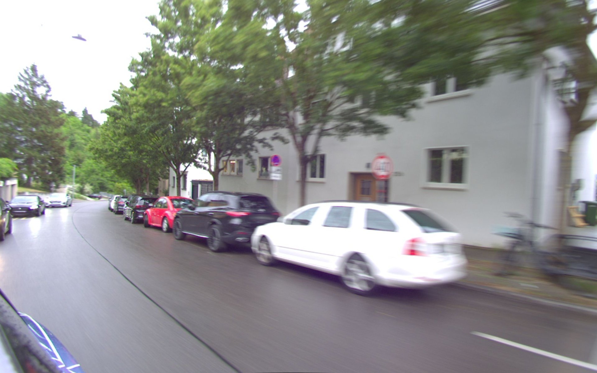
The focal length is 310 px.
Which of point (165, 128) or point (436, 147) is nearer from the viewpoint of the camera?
point (436, 147)

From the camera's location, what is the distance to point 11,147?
49081 millimetres

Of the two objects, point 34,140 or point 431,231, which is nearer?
point 431,231

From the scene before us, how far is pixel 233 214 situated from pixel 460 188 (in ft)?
23.1

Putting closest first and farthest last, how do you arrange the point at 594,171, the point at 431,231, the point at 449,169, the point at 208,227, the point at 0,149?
the point at 431,231
the point at 208,227
the point at 449,169
the point at 594,171
the point at 0,149

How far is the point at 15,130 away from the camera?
174 feet

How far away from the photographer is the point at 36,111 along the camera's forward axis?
5151cm

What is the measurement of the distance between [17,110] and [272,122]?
2187 inches

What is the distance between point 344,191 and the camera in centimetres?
1352

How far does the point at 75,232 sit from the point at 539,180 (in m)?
15.5

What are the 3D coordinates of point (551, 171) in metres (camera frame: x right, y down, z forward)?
(7.92, -0.42, 9.53)

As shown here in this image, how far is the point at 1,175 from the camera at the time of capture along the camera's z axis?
30304 millimetres

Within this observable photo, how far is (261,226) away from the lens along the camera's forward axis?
7166 millimetres

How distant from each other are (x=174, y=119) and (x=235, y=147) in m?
4.00

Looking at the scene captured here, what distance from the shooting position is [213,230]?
8.52 meters

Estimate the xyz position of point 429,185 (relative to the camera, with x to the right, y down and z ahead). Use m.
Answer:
(4.66, -0.02, 10.63)

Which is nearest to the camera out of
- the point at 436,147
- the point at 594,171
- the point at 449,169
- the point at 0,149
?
the point at 436,147

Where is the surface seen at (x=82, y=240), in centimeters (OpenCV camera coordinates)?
(-643, 164, 945)

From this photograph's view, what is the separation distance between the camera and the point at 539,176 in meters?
8.67

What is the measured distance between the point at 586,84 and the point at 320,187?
10.4m

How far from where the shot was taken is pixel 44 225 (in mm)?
14741

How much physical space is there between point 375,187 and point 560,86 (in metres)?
7.97

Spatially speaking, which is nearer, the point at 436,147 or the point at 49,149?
the point at 436,147
